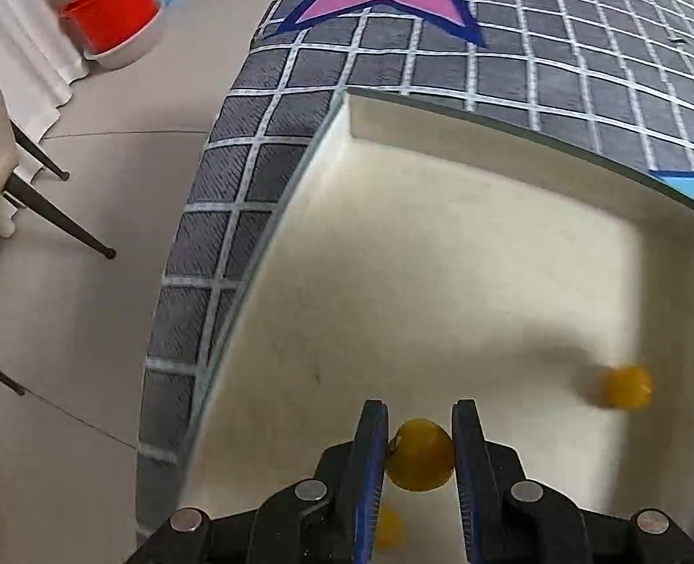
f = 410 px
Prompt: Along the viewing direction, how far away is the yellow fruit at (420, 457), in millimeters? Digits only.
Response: 111

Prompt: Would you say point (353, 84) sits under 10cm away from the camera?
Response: no

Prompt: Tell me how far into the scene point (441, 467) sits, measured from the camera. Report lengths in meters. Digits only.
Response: 0.110

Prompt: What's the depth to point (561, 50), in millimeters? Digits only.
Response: 235

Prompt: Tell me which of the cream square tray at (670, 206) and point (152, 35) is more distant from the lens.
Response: point (152, 35)

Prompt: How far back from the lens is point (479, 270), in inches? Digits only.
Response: 7.2

